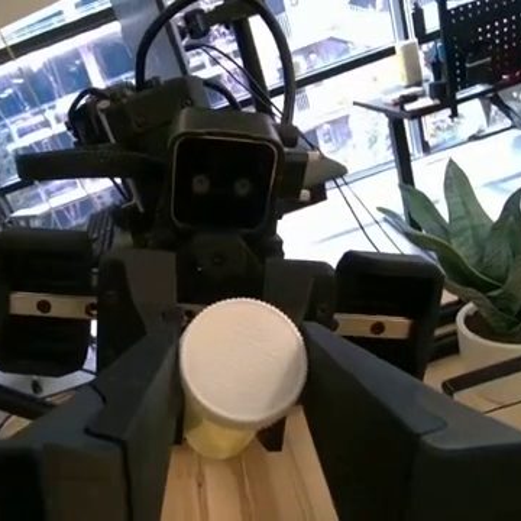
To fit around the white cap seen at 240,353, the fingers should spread 1.0 inches.
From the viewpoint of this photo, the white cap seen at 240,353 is 3.8 inches away.
